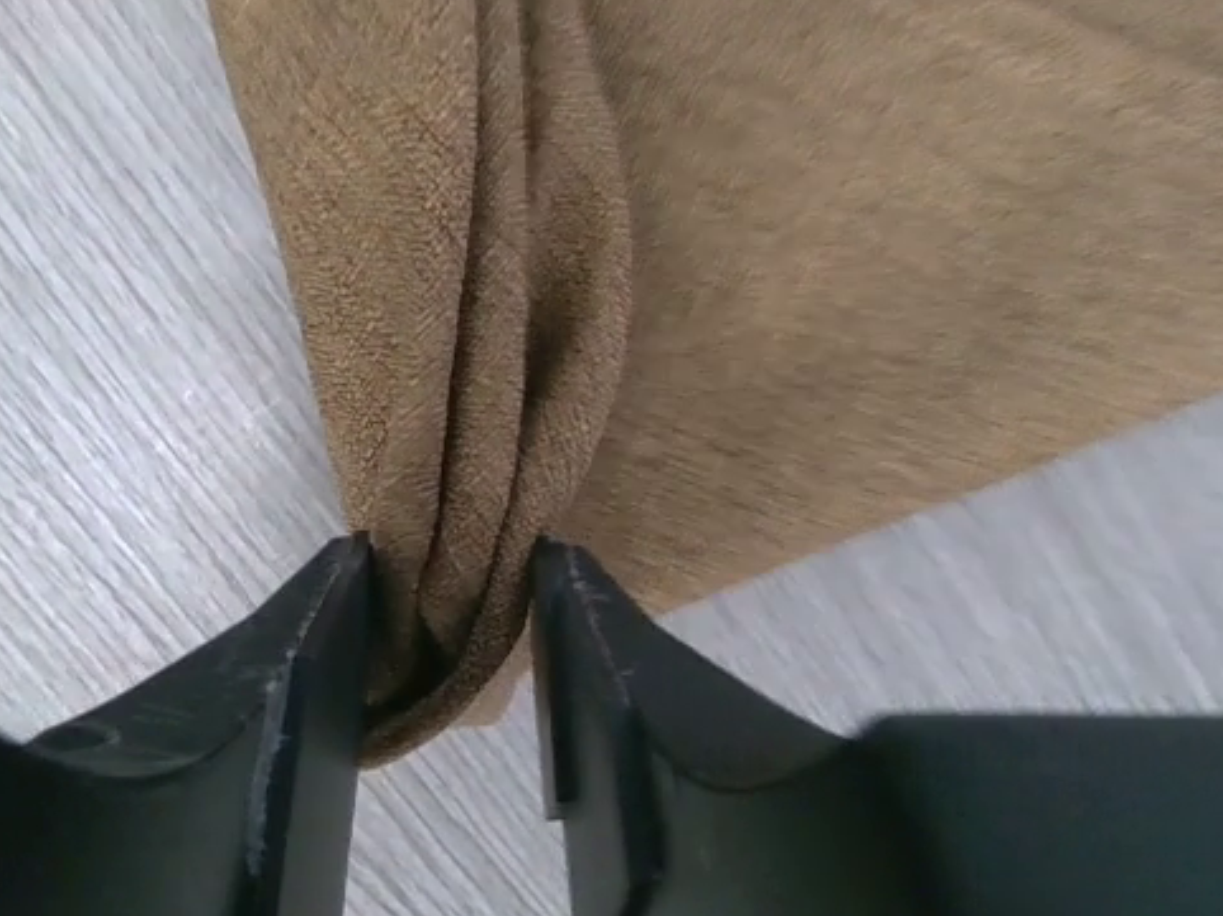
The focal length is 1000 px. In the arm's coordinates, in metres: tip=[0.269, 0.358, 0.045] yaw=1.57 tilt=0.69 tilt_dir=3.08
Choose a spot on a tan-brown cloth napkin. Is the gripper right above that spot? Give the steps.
Tan-brown cloth napkin: pixel (742, 199)
Going straight down, the gripper lands at: (454, 570)
Gap right in the image ≈ 0.048 m
Gap up in the image ≈ 0.057 m
Image right, in the arm's axes = (cos(yaw), sin(yaw)) = (cos(1.57), sin(1.57)) = (0.001, 1.000)
Image up, in the arm's axes = (-sin(yaw), cos(yaw)) = (-1.000, 0.001)
Move = gap right * image right + gap up * image up = 0.048 * (0.001, 1.000) + 0.057 * (-1.000, 0.001) = (-0.057, 0.048) m
New position = tip + move = (0.269, 0.358) + (-0.057, 0.048) = (0.212, 0.406) m
Distance to move = sqrt((-0.057)^2 + 0.048^2) = 0.075 m
Lined up (within 0.02 m)? 0.075 >= 0.02, so no
